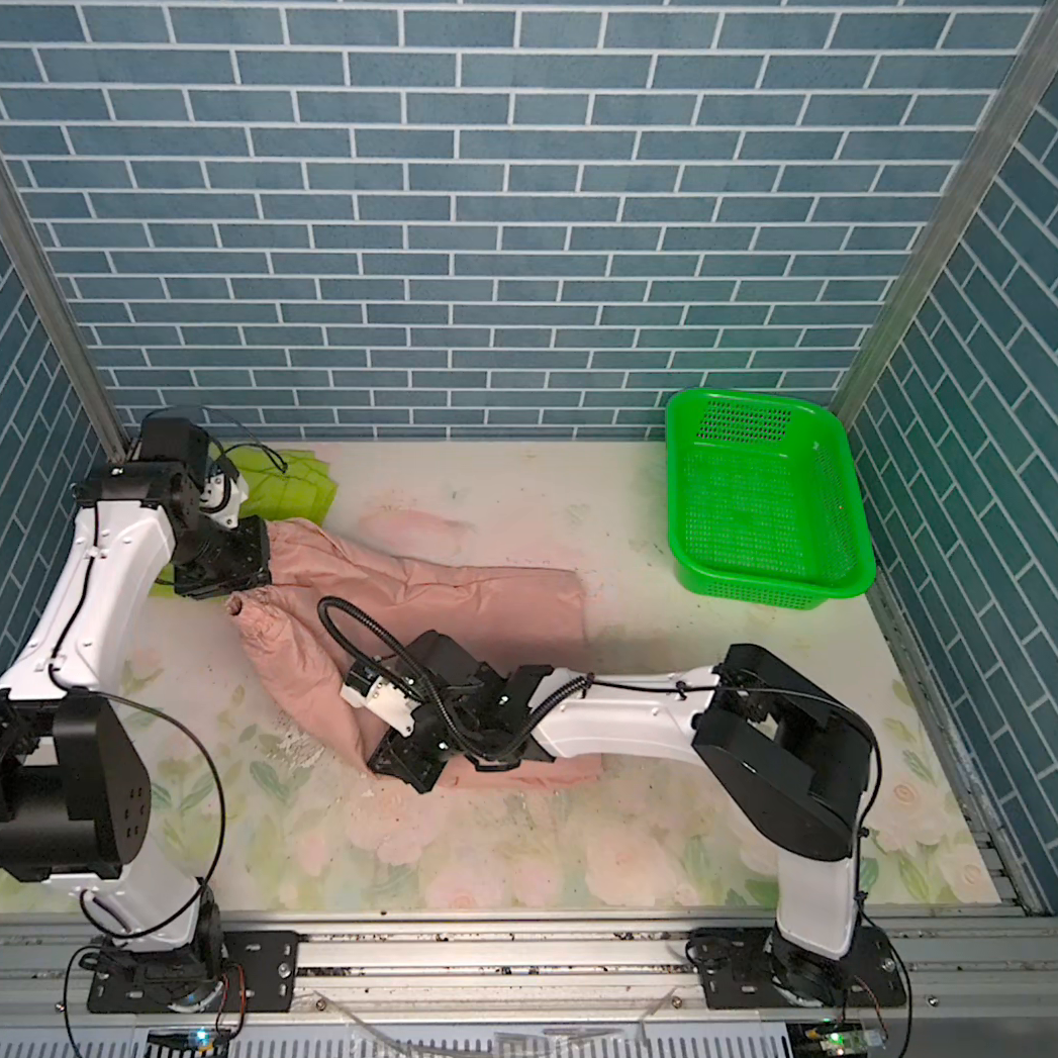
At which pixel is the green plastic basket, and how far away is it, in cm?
(766, 493), 118.2 cm
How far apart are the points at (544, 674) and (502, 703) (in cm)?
4.7
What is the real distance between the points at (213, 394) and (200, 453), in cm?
53.6
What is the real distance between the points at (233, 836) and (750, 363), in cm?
99.2
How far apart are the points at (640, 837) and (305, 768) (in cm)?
39.7
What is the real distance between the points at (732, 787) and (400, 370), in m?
0.840
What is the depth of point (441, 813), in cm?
85.7
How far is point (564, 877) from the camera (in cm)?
81.6
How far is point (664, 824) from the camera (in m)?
0.854
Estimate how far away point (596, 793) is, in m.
0.874
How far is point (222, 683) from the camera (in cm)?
96.4
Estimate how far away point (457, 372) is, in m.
1.179
